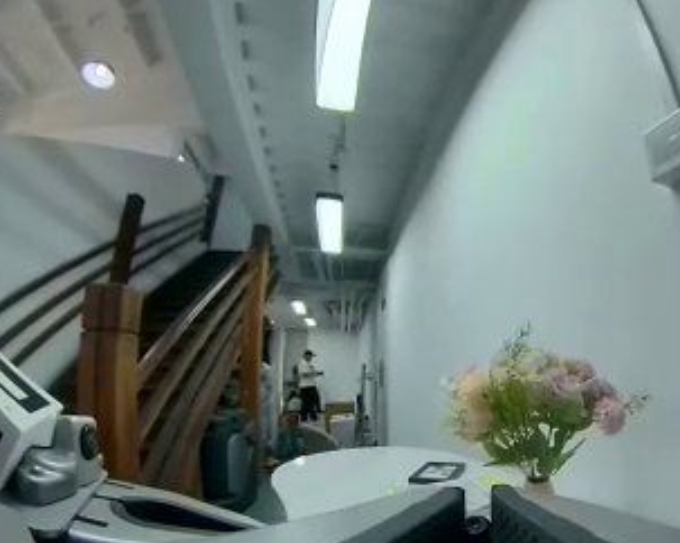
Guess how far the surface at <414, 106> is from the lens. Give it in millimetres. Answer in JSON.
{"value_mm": 2188}
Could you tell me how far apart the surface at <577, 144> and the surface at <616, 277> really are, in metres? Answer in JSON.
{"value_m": 0.328}
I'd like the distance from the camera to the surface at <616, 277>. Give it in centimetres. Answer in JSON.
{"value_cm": 44.5}
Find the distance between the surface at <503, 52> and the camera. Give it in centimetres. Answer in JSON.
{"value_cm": 108.2}
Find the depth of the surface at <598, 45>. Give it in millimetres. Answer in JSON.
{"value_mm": 532}
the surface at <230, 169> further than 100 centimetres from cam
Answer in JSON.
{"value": true}
